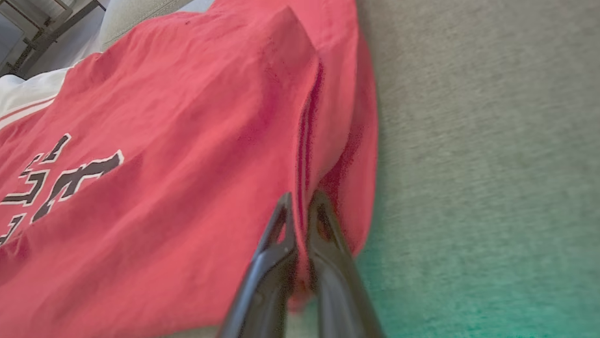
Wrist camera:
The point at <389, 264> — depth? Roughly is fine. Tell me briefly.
Along the camera's viewing axis, the point at <389, 264> is 4 inches out.
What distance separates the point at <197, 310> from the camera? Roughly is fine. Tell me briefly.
The depth of the point at <197, 310> is 4 inches.
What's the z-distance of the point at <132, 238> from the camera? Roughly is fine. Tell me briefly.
Looking through the camera, the point at <132, 238> is about 5 inches away.
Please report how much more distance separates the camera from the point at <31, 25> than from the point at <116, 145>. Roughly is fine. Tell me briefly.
Relative to the point at <116, 145>, the point at <31, 25> is further back by 85 inches.
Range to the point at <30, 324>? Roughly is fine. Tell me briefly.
The z-distance from the camera to the point at <30, 324> is 5 inches.
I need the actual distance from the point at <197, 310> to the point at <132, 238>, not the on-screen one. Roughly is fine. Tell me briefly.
The estimated distance from the point at <132, 238> to the point at <197, 310> is 2 inches.
